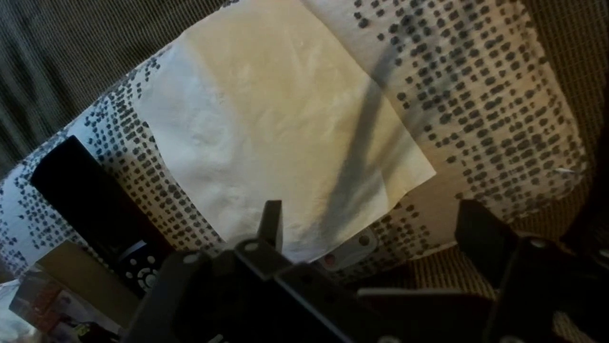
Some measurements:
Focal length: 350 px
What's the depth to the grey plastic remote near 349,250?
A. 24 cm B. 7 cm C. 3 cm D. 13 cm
A.
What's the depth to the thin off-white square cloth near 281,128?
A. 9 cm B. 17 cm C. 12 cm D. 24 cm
D.
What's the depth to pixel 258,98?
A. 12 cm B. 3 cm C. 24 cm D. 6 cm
C.
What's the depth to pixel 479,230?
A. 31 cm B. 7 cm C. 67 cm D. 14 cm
D.
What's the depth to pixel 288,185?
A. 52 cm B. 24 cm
B.
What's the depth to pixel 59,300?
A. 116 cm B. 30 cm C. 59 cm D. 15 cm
B.
